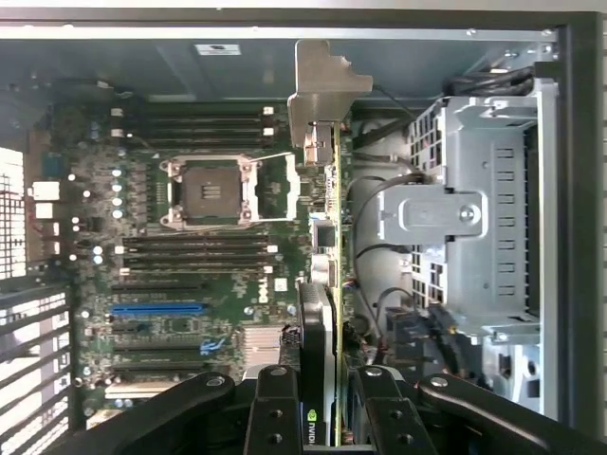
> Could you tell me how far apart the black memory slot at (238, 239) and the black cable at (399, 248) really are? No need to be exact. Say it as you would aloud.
One hundred sixty-seven millimetres.
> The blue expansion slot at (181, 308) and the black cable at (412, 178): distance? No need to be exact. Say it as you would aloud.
Two hundred fifty-three millimetres.
